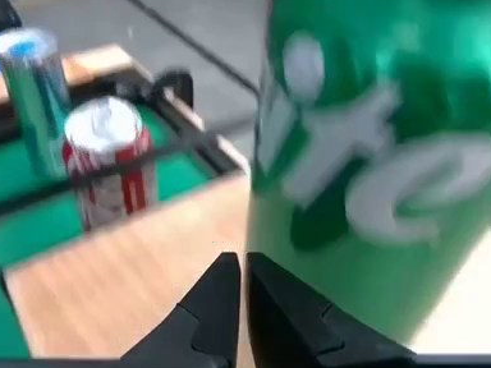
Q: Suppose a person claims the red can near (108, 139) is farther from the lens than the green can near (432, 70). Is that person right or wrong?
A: right
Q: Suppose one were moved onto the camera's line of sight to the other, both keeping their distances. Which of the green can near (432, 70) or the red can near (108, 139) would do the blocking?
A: the green can
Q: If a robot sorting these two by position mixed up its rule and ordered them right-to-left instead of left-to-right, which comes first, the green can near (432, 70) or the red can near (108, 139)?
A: the green can
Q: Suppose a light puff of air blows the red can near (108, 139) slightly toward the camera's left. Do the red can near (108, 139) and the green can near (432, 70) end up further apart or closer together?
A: further apart
